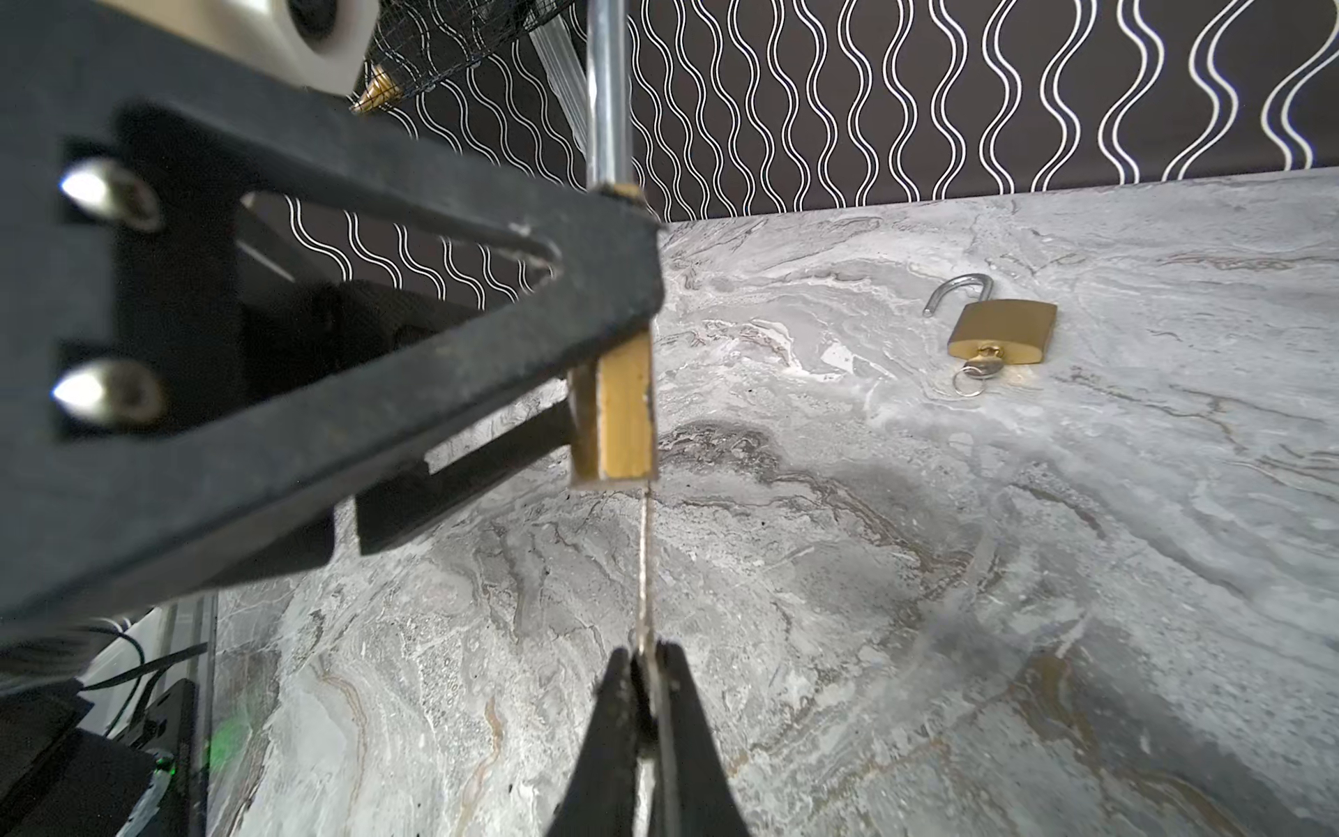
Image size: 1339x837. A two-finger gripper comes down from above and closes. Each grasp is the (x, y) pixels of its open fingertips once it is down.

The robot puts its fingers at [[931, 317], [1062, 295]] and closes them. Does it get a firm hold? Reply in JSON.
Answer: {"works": false, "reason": "slips"}

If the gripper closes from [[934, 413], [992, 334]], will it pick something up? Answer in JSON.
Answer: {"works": false, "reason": "finger_hits_object"}

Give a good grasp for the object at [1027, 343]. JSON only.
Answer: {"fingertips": [[935, 340], [1073, 350]]}

